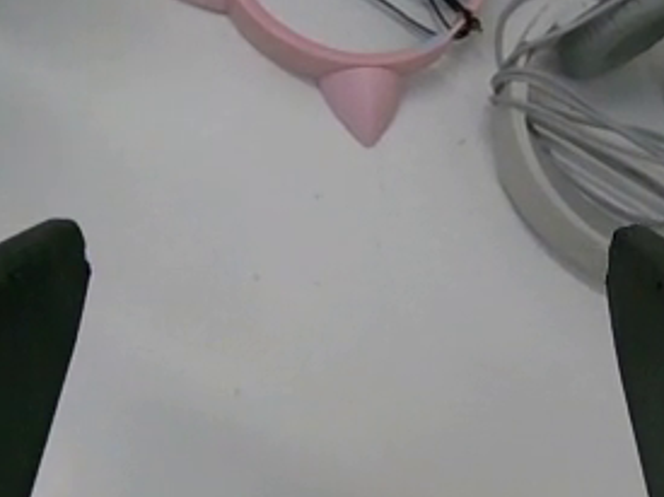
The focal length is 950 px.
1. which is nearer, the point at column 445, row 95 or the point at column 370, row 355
The point at column 370, row 355.
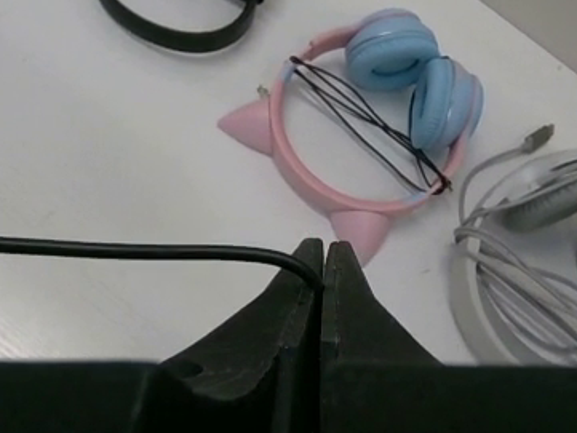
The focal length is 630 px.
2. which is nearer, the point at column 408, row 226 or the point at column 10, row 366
The point at column 10, row 366.
